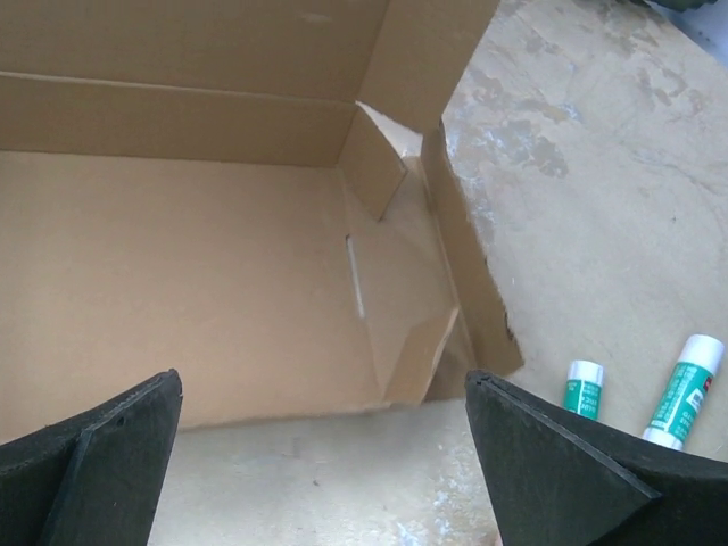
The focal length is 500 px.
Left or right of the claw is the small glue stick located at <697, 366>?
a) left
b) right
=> b)
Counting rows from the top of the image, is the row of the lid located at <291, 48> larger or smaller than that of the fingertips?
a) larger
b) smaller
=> b)
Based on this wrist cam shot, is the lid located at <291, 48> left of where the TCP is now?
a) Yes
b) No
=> a)
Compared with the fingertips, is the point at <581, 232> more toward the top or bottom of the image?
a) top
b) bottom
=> a)
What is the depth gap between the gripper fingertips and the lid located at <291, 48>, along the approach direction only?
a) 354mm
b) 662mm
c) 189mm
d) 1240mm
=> c)
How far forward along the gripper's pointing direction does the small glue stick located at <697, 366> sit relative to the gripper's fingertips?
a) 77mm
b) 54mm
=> a)
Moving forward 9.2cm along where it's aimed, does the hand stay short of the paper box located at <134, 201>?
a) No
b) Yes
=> b)
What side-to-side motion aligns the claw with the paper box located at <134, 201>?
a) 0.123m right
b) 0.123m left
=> b)
